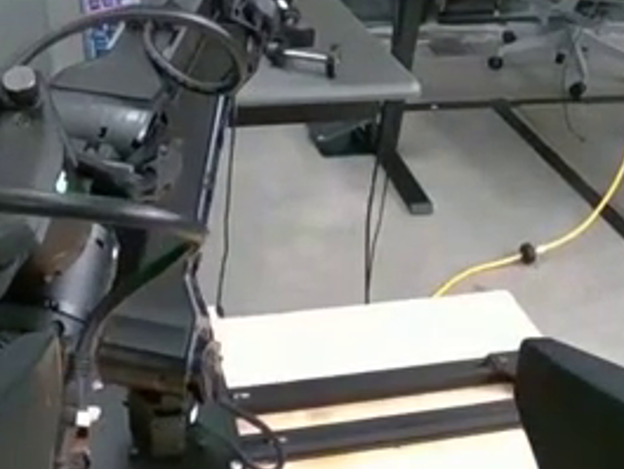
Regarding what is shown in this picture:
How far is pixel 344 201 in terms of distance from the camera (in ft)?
8.389

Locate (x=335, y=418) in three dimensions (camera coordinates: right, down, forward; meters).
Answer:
(0.019, 0.166, 0.697)

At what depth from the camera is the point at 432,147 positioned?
296.6 centimetres

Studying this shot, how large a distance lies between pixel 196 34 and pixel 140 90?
5.2 cm

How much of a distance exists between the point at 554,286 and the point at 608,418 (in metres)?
2.336

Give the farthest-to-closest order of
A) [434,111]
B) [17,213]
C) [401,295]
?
[434,111] > [401,295] > [17,213]

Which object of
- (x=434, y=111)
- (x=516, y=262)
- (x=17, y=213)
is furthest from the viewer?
(x=434, y=111)

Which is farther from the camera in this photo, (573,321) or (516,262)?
(516,262)

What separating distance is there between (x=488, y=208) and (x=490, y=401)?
197.5cm

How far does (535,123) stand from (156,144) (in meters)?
3.063

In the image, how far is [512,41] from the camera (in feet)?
12.374

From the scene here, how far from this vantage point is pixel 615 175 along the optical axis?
292.0 cm

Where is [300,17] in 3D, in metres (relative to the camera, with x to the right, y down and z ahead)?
(-0.019, -0.305, 1.076)

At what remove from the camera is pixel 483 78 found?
11.541 feet

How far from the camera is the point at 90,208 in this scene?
0.257m

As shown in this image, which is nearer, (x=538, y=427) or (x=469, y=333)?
(x=538, y=427)

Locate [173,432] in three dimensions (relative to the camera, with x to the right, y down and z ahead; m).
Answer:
(-0.111, 0.157, 0.597)

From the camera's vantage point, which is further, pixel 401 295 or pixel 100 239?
pixel 401 295

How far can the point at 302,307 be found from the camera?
2084 millimetres

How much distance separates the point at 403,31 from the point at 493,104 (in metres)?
0.901

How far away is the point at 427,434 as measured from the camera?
69.6 centimetres

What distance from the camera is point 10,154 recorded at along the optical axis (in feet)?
0.866

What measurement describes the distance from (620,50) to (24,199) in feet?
12.707
